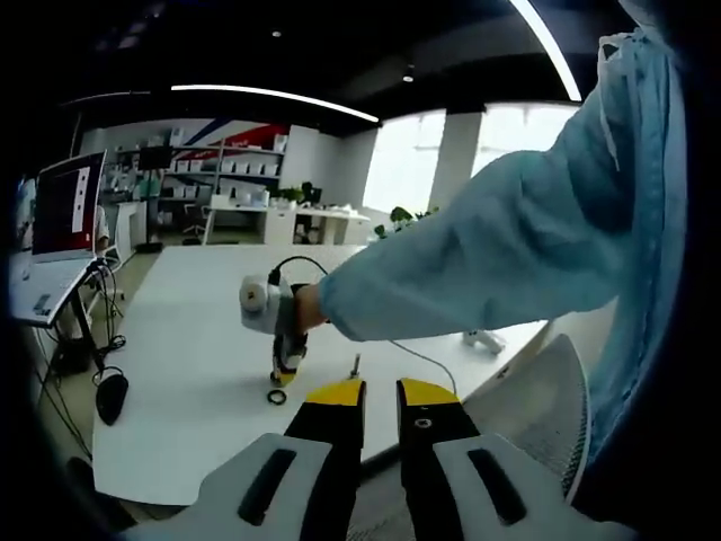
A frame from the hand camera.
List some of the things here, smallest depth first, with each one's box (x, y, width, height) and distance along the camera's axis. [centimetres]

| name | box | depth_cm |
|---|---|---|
| black ring | [267, 389, 20, 17] | 35.3 |
| white desk | [203, 196, 167, 50] | 282.9 |
| green potted plant | [279, 187, 24, 23] | 309.9 |
| black office chair | [183, 186, 30, 51] | 352.4 |
| computer monitor | [303, 188, 19, 16] | 380.6 |

